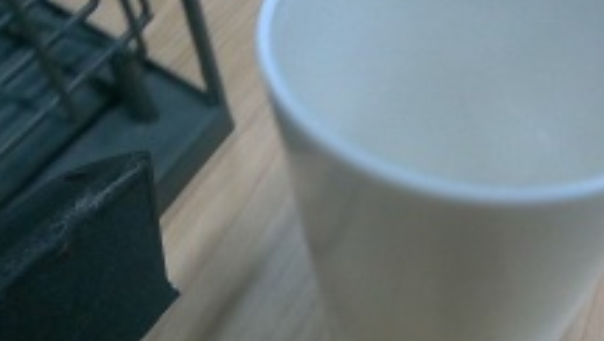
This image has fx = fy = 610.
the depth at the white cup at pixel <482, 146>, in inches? about 5.6 inches
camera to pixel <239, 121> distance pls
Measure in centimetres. about 22.6 centimetres
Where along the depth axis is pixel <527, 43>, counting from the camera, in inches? about 4.8 inches
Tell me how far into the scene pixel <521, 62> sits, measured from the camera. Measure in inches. about 4.9 inches
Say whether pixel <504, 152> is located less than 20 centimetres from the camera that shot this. yes
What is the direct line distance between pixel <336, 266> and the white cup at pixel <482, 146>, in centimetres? about 5.3 centimetres
